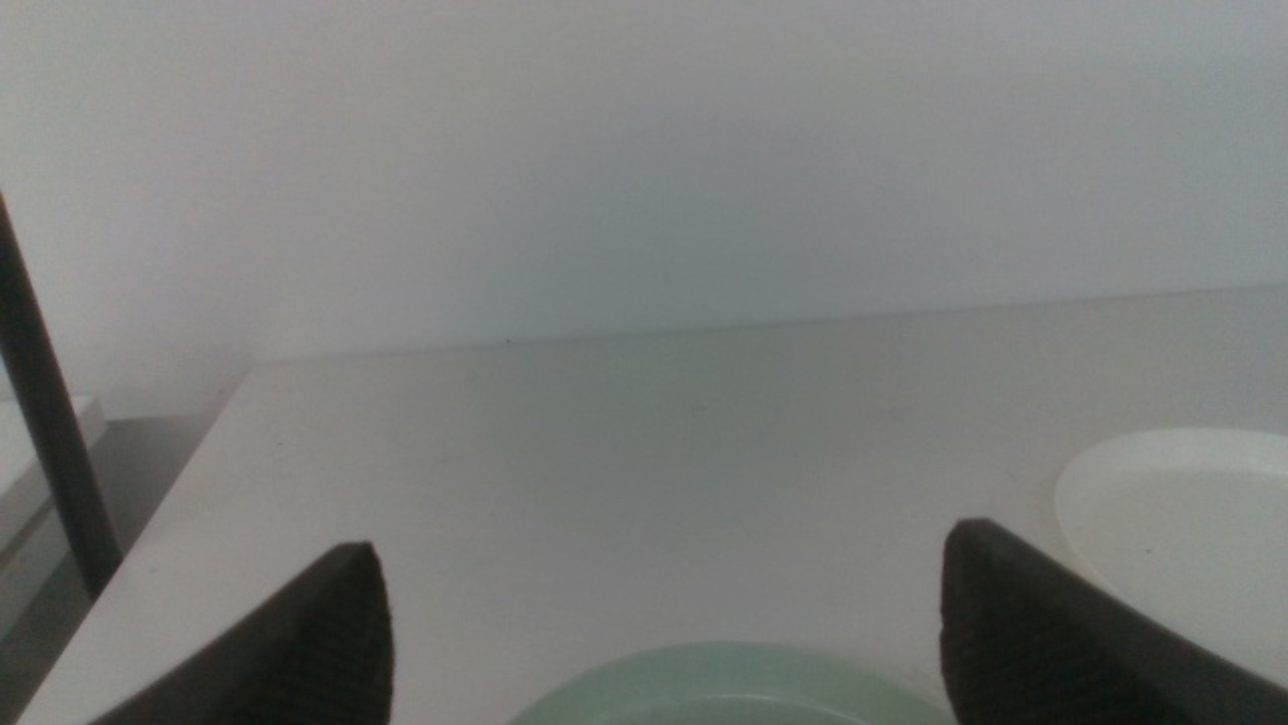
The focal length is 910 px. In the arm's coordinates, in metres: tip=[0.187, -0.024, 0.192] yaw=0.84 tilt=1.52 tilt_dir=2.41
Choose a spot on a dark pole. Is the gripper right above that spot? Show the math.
Dark pole: at (65, 472)
Going straight down, the gripper lands: below the image
Offset right in the image ≈ -0.253 m
Offset up in the image ≈ 0.248 m
Image right, in the arm's axes = (cos(yaw), sin(yaw)) = (cos(0.84), sin(0.84)) = (0.667, 0.745)
Image up, in the arm's axes = (-sin(yaw), cos(yaw)) = (-0.745, 0.667)
Move = offset right × image right + offset up × image up = -0.253 × (0.667, 0.745) + 0.248 × (-0.745, 0.667) = (-0.354, -0.023) m
New position = tip + move = (0.187, -0.024) + (-0.354, -0.023) = (-0.167, -0.047) m
Distance to move = √((-0.354)² + (-0.023)²) = 0.355 m
Lined up (within 0.02 m)? 0.355 ≥ 0.02, so no
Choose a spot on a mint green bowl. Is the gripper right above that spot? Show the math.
Mint green bowl: at (713, 683)
Going straight down, the gripper lands: below the image
Offset right in the image ≈ 0.023 m
Offset up in the image ≈ 0.174 m
Image right, in the arm's axes = (cos(yaw), sin(yaw)) = (cos(0.84), sin(0.84)) = (0.667, 0.745)
Image up, in the arm's axes = (-sin(yaw), cos(yaw)) = (-0.745, 0.667)
Move = offset right × image right + offset up × image up = 0.023 × (0.667, 0.745) + 0.174 × (-0.745, 0.667) = (-0.114, 0.133) m
New position = tip + move = (0.187, -0.024) + (-0.114, 0.133) = (0.073, 0.109) m
Distance to move = √((-0.114)² + 0.133²) = 0.175 m
Lined up (within 0.02 m)? 0.175 ≥ 0.02, so no
